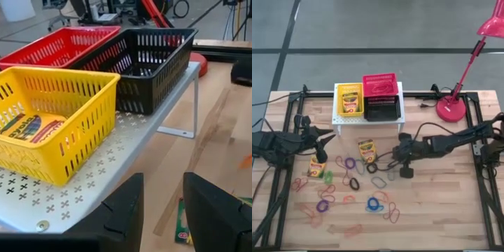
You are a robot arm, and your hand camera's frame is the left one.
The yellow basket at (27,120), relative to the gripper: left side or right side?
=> left
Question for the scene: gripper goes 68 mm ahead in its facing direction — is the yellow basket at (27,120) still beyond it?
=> yes
